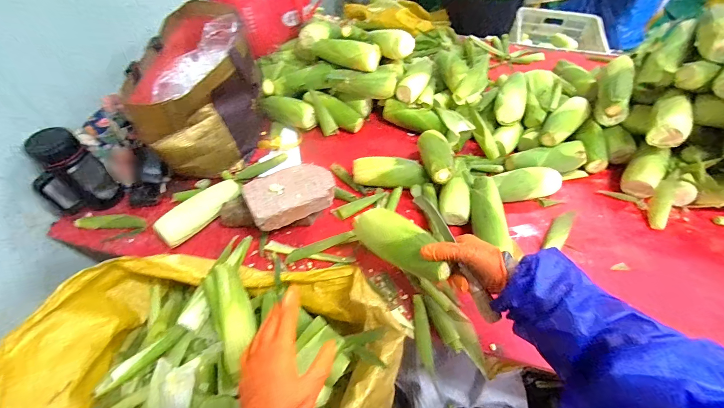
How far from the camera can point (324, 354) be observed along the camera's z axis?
1.254 ft

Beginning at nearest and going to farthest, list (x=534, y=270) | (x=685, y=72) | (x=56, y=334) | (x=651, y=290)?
(x=534, y=270) → (x=56, y=334) → (x=651, y=290) → (x=685, y=72)

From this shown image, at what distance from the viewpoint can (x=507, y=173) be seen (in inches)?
29.27

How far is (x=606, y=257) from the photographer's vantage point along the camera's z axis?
2.229 ft

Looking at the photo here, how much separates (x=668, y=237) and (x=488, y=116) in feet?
1.65

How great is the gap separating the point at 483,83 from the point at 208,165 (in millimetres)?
765

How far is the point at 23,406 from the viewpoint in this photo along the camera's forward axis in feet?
1.51

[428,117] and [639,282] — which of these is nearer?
[639,282]

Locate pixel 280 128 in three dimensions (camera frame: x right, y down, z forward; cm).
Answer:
(-23.3, -21.5, 90.0)

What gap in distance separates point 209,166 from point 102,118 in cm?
26.5

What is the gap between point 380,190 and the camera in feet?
2.57

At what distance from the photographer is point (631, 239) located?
2.323ft

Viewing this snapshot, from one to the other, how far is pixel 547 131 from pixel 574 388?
2.110 feet

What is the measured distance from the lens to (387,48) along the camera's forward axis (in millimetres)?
857

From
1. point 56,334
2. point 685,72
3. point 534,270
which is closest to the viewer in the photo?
point 534,270

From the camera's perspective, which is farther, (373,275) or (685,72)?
(685,72)

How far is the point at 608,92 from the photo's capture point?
76.4cm

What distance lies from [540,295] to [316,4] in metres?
1.14

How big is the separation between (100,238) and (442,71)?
96.8cm

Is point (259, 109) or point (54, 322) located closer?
point (54, 322)

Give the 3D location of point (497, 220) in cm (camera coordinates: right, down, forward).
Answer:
(28.1, 3.4, 65.5)

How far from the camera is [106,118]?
0.73m

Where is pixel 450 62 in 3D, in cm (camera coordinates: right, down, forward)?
(25.5, -40.9, 91.5)
